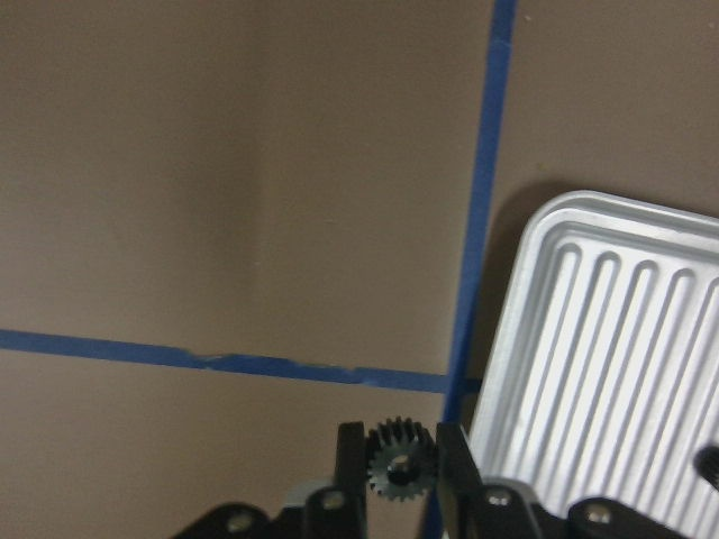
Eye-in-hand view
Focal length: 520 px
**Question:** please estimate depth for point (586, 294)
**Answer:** 0.258 meters

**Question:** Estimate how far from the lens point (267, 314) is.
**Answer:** 0.255 meters

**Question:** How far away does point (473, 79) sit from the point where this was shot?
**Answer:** 0.236 meters

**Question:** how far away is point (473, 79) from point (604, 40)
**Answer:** 0.062 meters

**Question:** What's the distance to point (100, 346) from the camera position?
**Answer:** 0.255 meters

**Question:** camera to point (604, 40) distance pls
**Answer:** 0.235 meters

